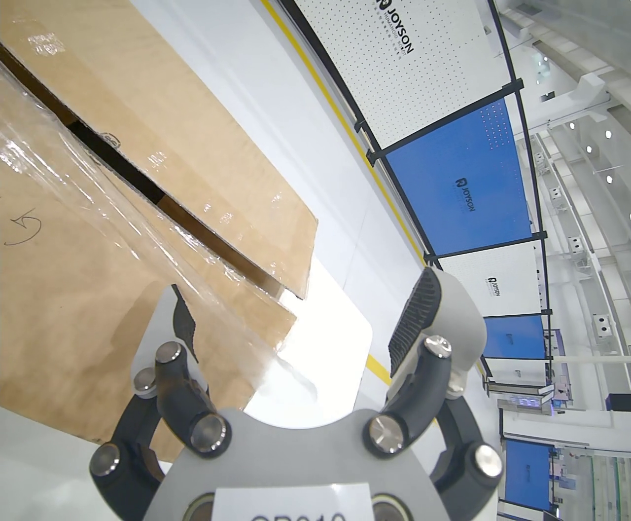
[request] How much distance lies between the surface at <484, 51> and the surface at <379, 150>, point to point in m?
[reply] 0.98
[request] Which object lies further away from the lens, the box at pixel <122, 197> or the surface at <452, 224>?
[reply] surface at <452, 224>
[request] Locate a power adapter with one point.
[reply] no power adapter in this image
